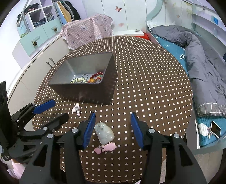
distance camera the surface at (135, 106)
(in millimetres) 165 millimetres.
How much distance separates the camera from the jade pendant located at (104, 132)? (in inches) 5.4 inches.
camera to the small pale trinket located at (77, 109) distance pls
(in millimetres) 178 millimetres.
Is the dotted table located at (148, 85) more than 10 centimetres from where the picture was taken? Yes.
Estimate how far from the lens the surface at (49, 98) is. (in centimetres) 22.7 centimetres.
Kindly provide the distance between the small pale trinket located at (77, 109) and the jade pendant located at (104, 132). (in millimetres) 82 millimetres.
